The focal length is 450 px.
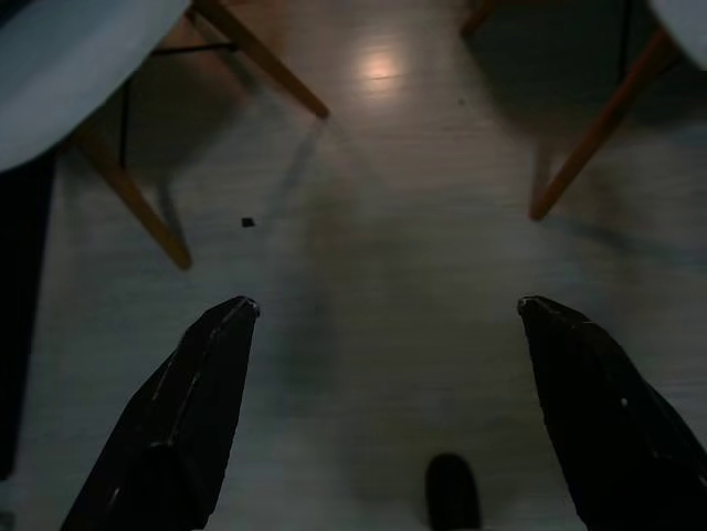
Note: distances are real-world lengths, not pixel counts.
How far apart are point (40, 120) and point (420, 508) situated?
2.158ft

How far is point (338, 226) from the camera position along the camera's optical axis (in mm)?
796

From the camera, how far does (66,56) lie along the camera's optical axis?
1.196 ft

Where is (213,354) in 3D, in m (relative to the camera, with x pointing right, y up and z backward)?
(-0.025, -0.016, -0.080)

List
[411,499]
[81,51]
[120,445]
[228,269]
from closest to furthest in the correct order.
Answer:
[120,445]
[81,51]
[411,499]
[228,269]

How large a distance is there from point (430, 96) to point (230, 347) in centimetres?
81.7

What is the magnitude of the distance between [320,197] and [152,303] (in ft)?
1.16

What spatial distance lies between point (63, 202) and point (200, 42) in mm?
407

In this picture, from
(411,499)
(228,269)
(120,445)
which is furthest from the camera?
(228,269)

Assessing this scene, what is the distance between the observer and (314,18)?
2.857 feet

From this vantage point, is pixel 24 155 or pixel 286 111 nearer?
pixel 24 155

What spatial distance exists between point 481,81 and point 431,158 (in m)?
0.17

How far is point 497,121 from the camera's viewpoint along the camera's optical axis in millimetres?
803

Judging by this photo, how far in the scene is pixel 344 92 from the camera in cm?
83.5

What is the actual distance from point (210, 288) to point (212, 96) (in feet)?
1.21

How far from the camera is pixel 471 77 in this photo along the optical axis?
819 millimetres

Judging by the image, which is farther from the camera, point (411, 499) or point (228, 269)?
point (228, 269)

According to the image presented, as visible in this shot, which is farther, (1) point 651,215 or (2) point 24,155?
(1) point 651,215

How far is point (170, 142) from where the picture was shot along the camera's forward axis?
2.789 ft

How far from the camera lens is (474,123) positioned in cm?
80.6

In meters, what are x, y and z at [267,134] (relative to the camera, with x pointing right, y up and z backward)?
(-0.164, 0.244, -0.834)

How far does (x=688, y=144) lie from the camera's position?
79.2 centimetres

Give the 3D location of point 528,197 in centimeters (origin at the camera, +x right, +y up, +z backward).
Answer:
(29.7, 11.8, -77.2)
